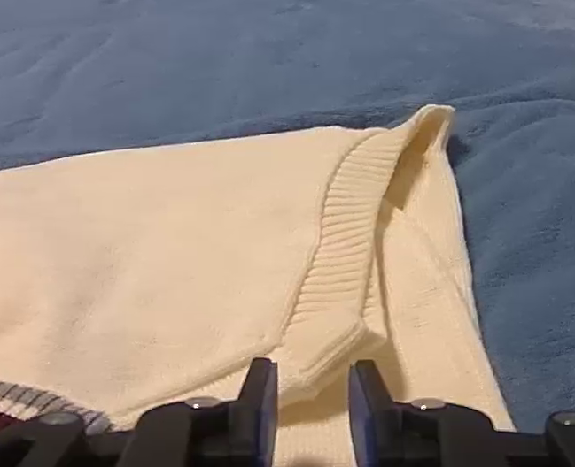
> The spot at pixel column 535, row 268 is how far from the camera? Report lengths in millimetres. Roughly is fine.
About 222mm.
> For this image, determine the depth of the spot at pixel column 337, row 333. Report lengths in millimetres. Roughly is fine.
About 197mm.
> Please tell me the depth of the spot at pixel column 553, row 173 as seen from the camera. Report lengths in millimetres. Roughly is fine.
About 262mm.
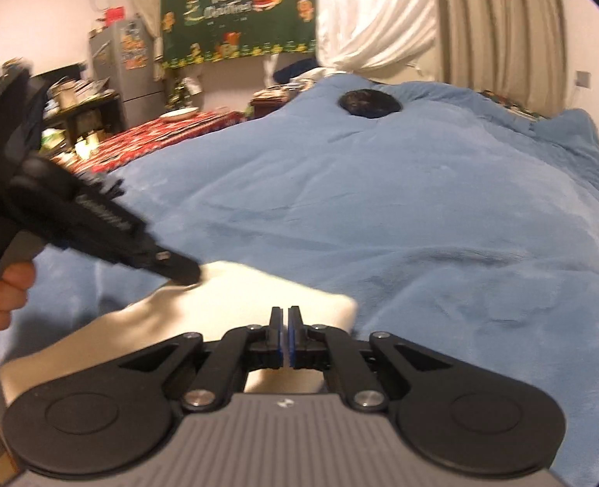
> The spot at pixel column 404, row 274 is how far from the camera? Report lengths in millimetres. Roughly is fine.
About 238mm.
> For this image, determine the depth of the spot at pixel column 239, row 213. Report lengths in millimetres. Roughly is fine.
About 383mm.
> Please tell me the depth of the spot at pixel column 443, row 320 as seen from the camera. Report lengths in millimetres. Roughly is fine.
About 188mm.
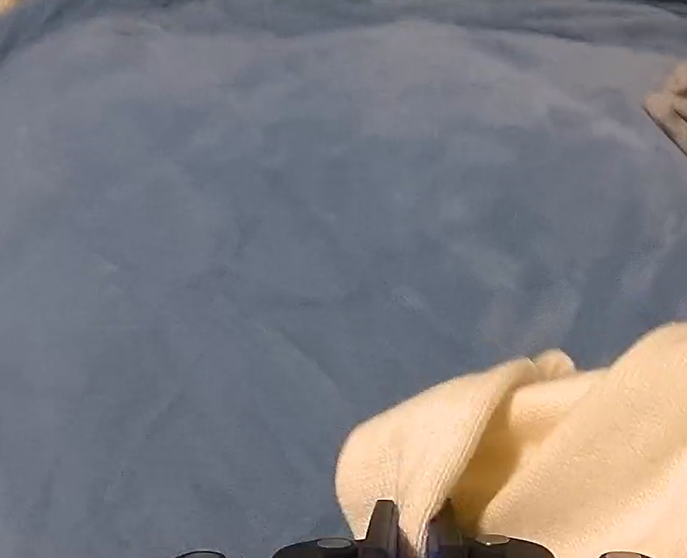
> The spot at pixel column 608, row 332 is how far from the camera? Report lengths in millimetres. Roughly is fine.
About 207mm.
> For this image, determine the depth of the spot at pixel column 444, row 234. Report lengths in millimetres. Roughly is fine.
About 263mm.
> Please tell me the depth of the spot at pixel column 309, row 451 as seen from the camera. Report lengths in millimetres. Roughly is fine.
About 205mm.
